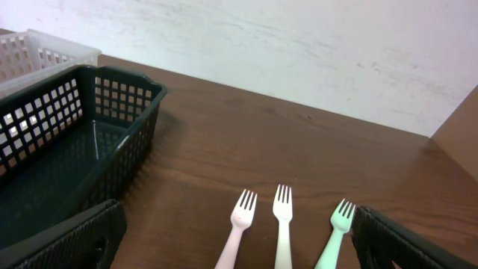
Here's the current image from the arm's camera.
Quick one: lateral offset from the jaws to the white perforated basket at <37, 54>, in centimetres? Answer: Left 31.0 centimetres.
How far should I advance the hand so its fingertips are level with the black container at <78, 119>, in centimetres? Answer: 24.3 centimetres.
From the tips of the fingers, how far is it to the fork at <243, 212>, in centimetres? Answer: 20.8 centimetres.
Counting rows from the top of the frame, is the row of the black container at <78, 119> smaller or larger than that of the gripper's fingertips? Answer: Smaller.
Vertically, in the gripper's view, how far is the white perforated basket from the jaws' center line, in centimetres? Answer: Up 2.8 centimetres.
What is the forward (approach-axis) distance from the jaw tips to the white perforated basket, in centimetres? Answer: 31.3 centimetres.
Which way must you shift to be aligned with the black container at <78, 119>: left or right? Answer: Left.
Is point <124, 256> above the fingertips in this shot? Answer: No.
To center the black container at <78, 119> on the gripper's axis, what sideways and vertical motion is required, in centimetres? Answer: Left 22.5 centimetres, down 5.3 centimetres.
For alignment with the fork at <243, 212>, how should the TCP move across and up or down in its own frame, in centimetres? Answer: Right 0.7 centimetres, down 13.8 centimetres.
